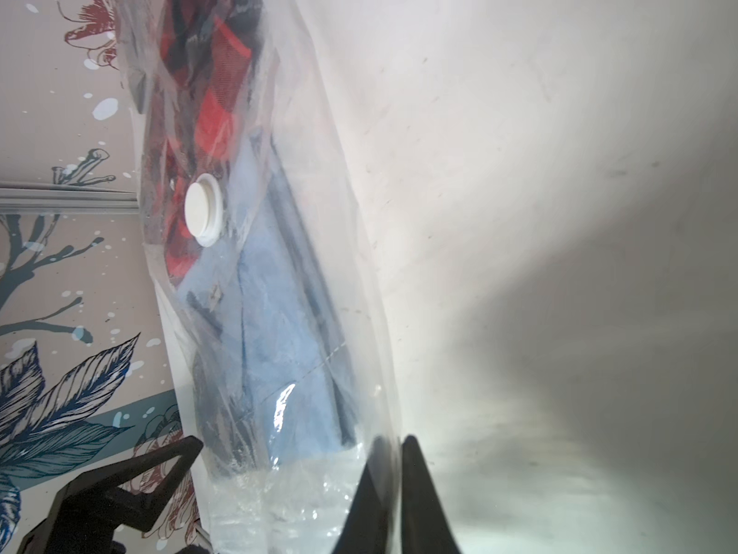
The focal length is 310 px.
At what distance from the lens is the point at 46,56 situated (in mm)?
523

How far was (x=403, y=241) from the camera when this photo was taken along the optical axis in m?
0.130

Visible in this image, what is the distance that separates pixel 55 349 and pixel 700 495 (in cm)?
95.2

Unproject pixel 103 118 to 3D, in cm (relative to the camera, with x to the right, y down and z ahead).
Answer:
(-51.3, -28.7, 63.8)

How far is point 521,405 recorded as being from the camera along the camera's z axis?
0.334 ft

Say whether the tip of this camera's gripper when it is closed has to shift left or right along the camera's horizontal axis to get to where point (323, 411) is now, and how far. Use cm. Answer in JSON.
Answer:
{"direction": "left", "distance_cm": 3.2}

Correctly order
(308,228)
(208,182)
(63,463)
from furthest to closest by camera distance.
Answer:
1. (63,463)
2. (208,182)
3. (308,228)

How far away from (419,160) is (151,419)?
0.854m

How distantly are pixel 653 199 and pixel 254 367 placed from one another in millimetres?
223

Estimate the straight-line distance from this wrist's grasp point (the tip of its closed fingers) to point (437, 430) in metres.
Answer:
0.044

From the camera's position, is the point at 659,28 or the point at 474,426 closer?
the point at 659,28

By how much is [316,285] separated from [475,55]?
0.372 ft

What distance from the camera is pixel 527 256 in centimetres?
9.3

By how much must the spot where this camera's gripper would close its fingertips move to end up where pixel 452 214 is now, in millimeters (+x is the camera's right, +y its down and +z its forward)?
(23, -71, 16)

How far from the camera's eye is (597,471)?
0.284 feet

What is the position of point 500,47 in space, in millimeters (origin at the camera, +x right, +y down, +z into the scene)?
(40, -65, 91)

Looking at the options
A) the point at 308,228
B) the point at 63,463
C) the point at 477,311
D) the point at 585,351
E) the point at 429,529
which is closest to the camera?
the point at 429,529

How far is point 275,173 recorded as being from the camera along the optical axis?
0.570 ft

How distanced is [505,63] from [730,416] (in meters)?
0.101

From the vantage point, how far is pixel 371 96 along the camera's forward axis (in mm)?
133

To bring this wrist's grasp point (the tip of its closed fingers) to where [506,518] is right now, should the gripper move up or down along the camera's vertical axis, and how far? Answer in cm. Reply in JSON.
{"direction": "down", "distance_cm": 3.3}

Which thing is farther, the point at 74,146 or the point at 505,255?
the point at 74,146

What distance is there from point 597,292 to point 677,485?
1.89 inches

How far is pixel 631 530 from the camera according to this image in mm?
81

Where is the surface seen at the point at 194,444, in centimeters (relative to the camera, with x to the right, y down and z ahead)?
(-13.4, 12.1, 25.1)

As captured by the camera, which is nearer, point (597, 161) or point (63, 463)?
point (597, 161)

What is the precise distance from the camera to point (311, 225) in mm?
162
